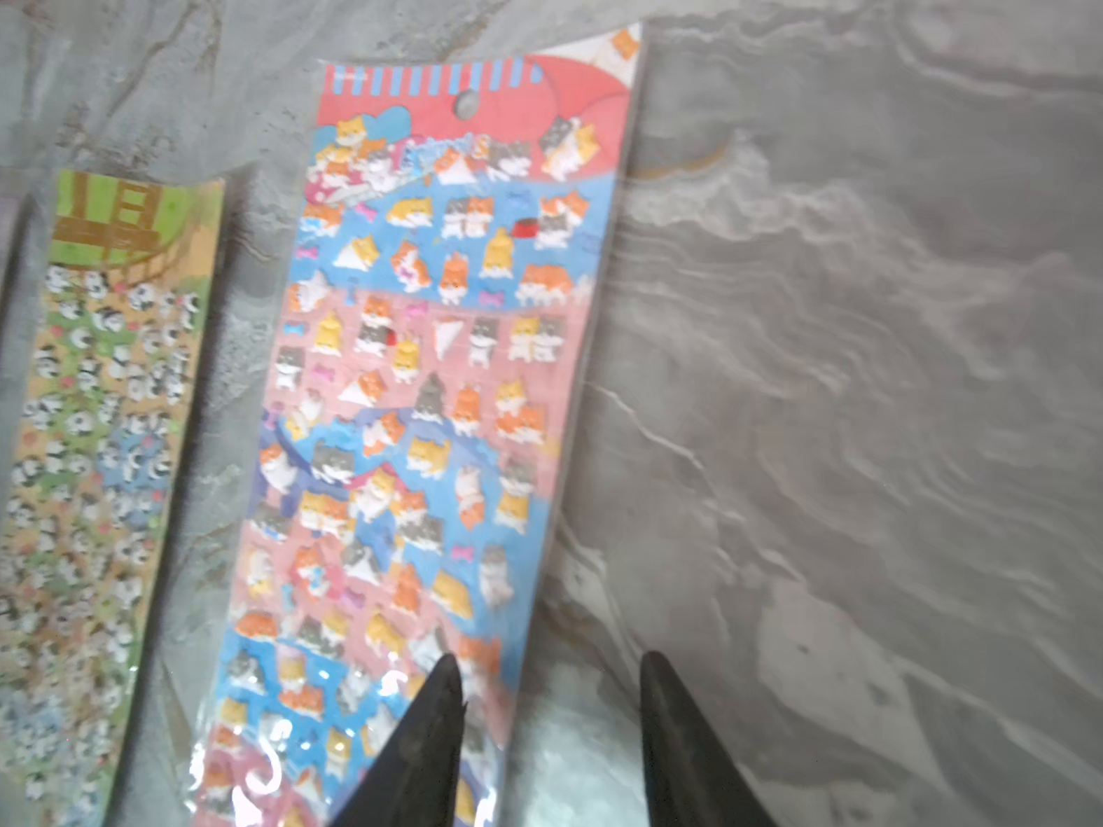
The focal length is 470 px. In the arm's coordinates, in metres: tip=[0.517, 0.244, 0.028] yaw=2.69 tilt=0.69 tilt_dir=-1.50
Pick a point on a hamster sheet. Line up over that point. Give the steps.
Hamster sheet: pixel (420, 407)
Spot straight below the gripper: (575, 664)
Error right in the image ≈ -0.042 m
Error up in the image ≈ 0.055 m
Image right, in the arm's axes = (cos(yaw), sin(yaw)) = (cos(2.69), sin(2.69)) = (-0.900, 0.436)
Image up, in the arm's axes = (-sin(yaw), cos(yaw)) = (-0.436, -0.900)
Move = error right × image right + error up × image up = -0.042 × (-0.900, 0.436) + 0.055 × (-0.436, -0.900) = (0.014, -0.068) m
Target = tip + move = (0.517, 0.244) + (0.014, -0.068) = (0.531, 0.176) m
Distance to move = √(0.014² + (-0.068)²) = 0.069 m
Lined up already (within 0.02 m)? 0.069 ≥ 0.02, so no
